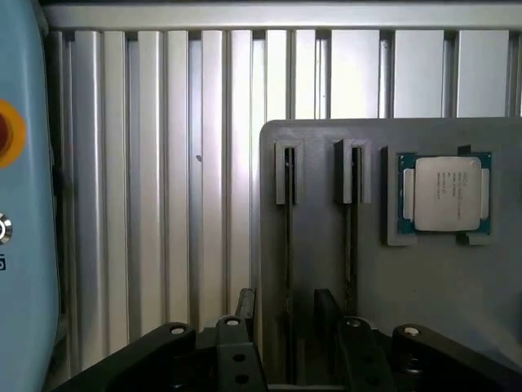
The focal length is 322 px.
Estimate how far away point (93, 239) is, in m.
0.208
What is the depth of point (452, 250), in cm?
19.5
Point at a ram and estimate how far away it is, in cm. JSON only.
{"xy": [287, 236], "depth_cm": 19.6}
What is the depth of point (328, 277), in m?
0.197
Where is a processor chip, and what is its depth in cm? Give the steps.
Location: (445, 193)
Opposite edges: (448, 156), (448, 231)
Apparent span = 231 − 156 = 75 px
True span ≈ 4.3 cm
Distance from the camera = focal length × true span ÷ apparent span = 322 × 4.3 ÷ 75 = 18.5 cm
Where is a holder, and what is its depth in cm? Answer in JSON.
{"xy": [440, 294], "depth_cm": 19.7}
